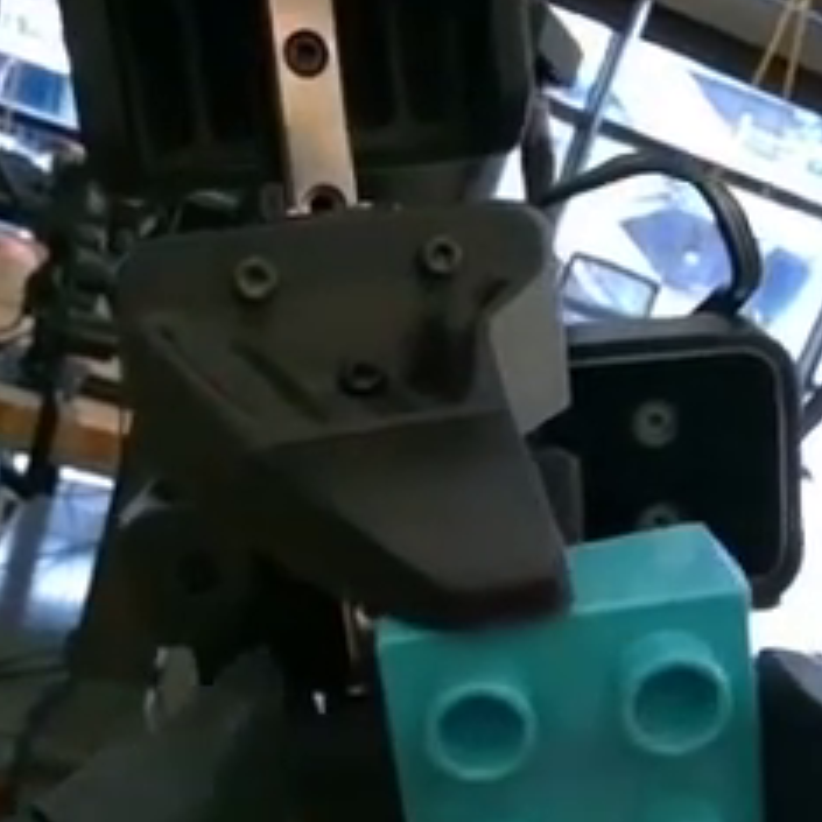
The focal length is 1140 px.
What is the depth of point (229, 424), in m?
0.118
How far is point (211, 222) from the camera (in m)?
0.159
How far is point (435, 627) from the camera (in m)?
0.093
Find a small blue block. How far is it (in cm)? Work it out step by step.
Location: (571, 718)
Edge pixels: (398, 766), (754, 710)
Size in the image = sqrt((754 - 398)^2 + (766 - 710)^2) = 360 px
True size ≈ 3.0 cm
Distance = focal length * true size / size in the image = 1140 * 3.0 / 360 = 9.5 cm
